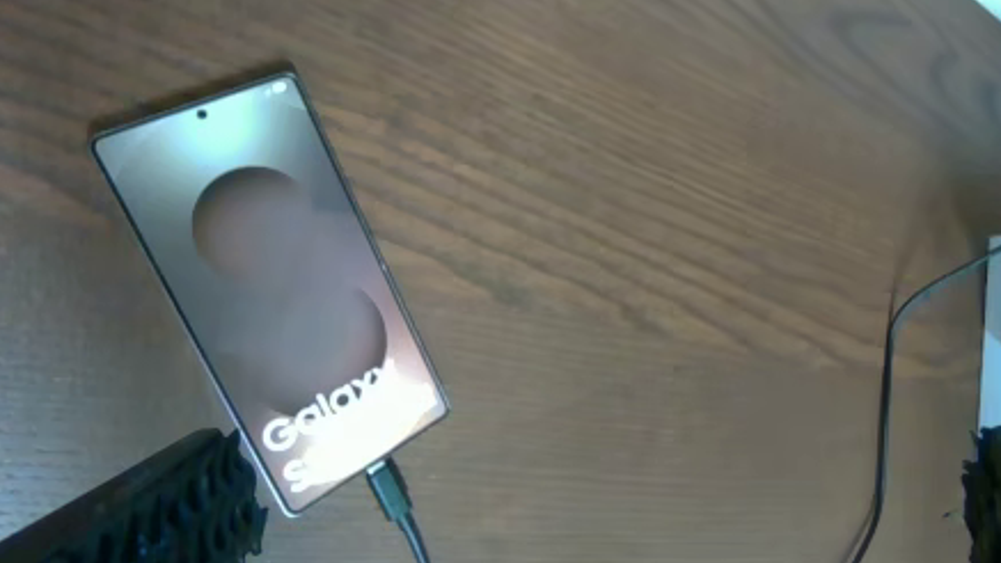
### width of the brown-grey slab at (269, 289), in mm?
About 77 millimeters

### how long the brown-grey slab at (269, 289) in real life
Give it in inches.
About 6.6 inches

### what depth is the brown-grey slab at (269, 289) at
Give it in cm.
About 29.2 centimeters

